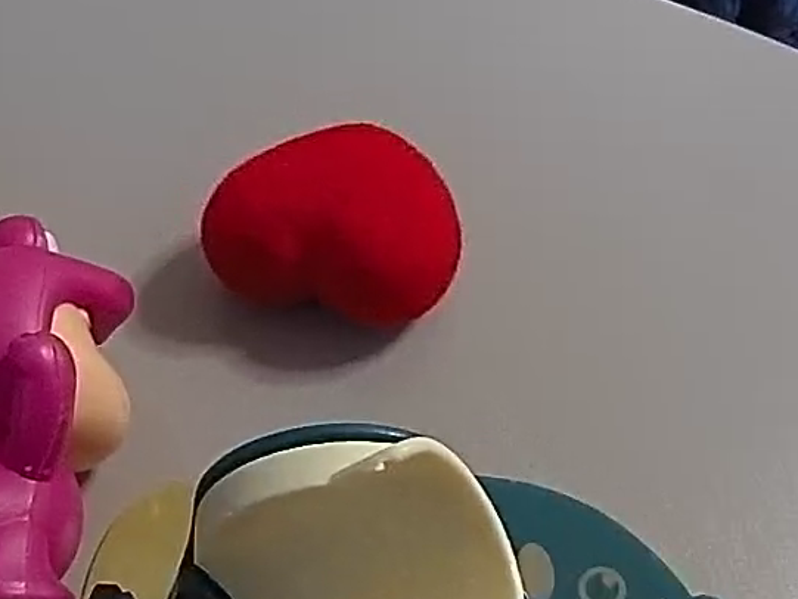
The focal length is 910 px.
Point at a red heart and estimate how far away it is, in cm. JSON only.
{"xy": [341, 216], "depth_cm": 15.7}
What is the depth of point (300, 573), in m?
0.090
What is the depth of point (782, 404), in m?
0.151
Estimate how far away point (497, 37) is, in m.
0.237
